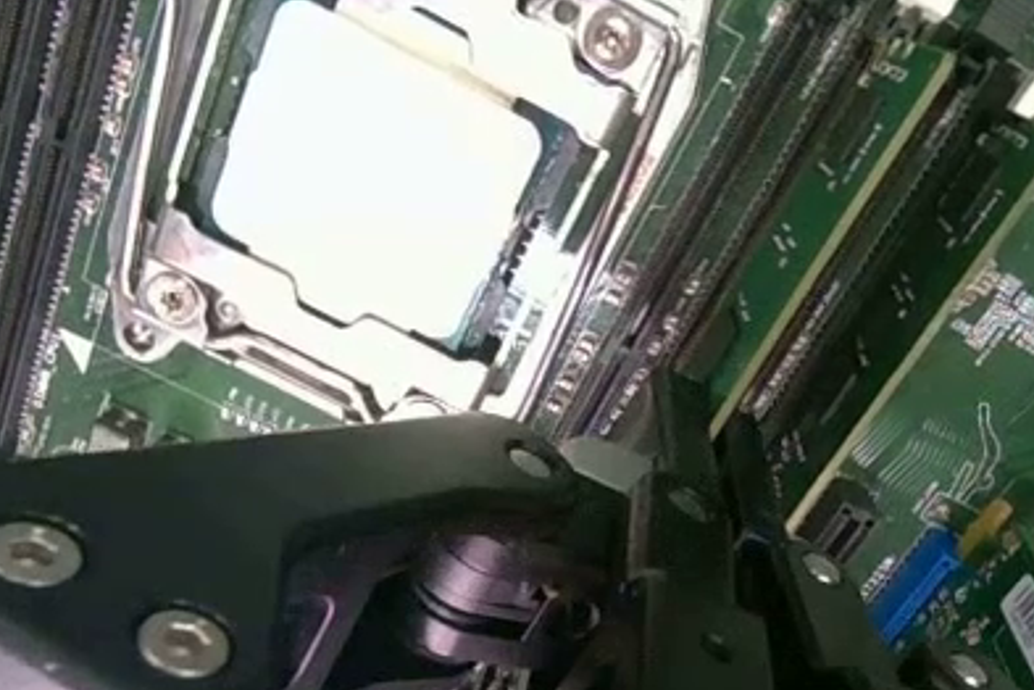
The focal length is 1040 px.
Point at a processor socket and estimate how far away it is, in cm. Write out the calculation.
Position in the image: (414, 122)
Endpoints: (150, 90), (636, 205)
Span in the image = √((636 − 150)² + (205 − 90)²) = 499 px
Actual span ≈ 7.7 cm
Depth = focal length × actual span ÷ span in the image = 1040 × 7.7 ÷ 499 = 16.0 cm
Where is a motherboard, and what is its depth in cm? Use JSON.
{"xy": [1032, 188], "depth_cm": 12.9}
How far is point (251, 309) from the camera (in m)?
0.172
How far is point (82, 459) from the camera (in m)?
0.081
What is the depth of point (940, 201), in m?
0.151
